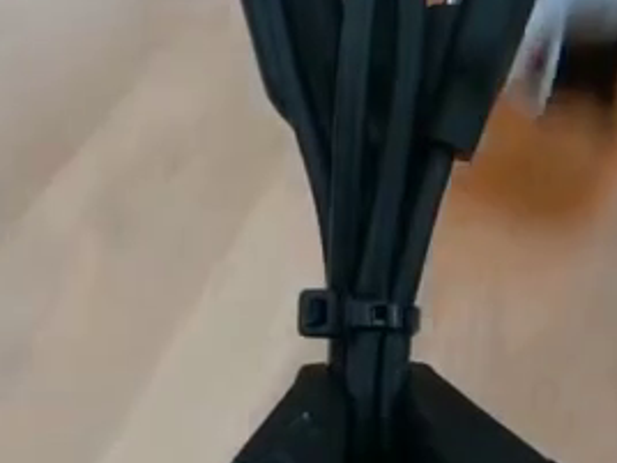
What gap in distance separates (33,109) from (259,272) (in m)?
0.15

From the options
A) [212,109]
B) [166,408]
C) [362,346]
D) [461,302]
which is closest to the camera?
[362,346]

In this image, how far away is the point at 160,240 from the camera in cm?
33.4

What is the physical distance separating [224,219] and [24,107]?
12.8cm

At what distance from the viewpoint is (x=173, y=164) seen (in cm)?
36.2

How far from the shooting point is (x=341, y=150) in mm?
107

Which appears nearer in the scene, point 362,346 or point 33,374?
point 362,346

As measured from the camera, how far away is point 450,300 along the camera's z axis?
32.2 cm

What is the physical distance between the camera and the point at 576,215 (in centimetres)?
35.5

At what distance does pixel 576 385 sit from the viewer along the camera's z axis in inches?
11.80

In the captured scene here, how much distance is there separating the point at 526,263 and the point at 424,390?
10.09 inches

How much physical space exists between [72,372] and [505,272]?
0.621 ft

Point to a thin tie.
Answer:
(357, 314)

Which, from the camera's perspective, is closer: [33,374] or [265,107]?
[33,374]

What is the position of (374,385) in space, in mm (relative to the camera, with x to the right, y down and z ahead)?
(8, 20, 96)

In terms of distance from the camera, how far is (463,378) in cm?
29.9

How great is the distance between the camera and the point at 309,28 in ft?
0.38

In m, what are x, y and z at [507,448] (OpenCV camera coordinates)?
(0.021, 0.023, 0.077)
